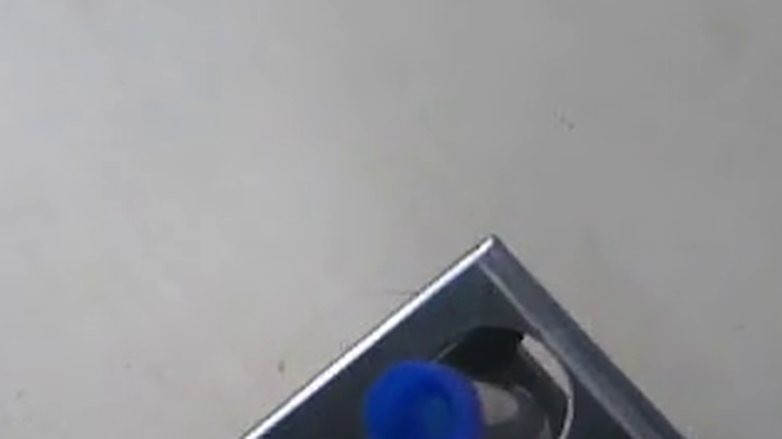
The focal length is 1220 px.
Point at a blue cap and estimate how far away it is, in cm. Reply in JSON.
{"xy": [420, 405], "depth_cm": 12.8}
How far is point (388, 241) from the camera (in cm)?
26.3
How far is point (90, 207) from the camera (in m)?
0.272
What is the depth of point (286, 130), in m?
0.273
